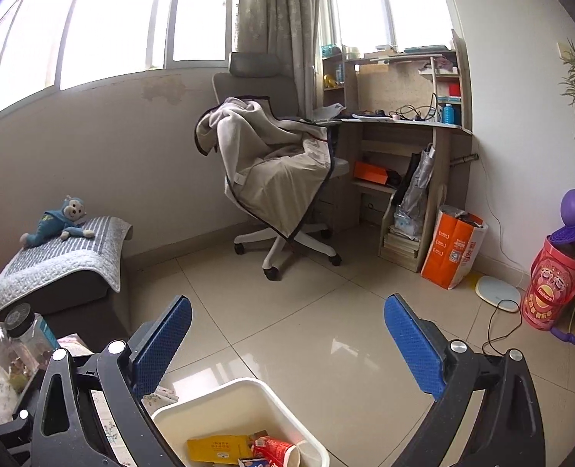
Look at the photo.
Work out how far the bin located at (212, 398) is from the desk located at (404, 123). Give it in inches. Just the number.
43.6
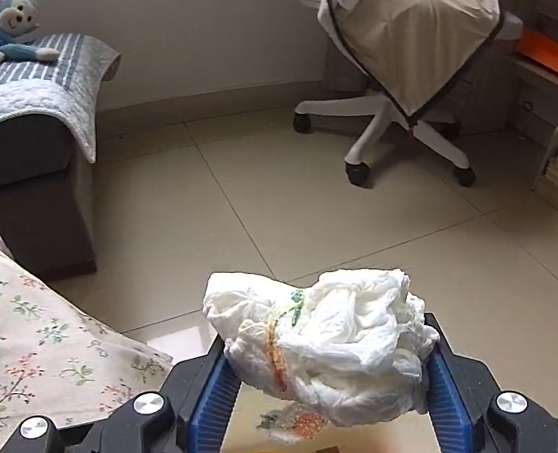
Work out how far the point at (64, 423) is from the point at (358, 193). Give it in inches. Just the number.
33.8
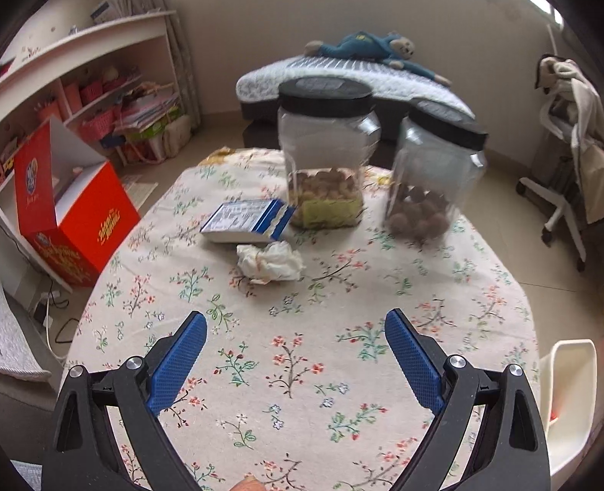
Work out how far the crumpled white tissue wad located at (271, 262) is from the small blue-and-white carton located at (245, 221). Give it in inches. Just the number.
2.4
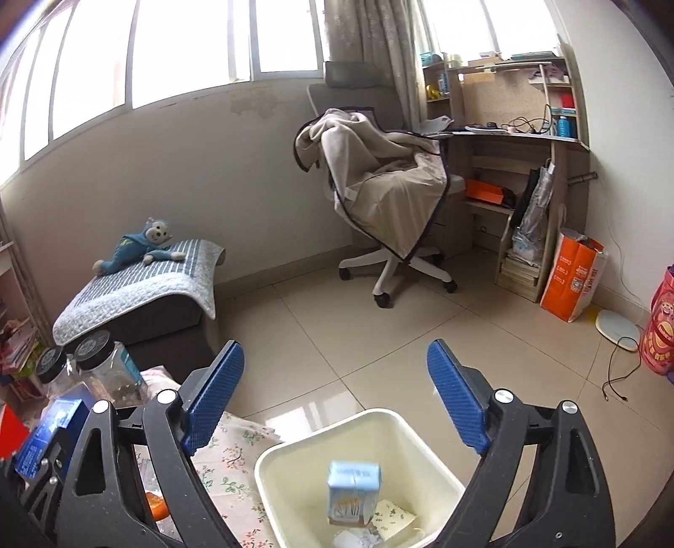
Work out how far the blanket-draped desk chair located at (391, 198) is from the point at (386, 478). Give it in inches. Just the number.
30.2
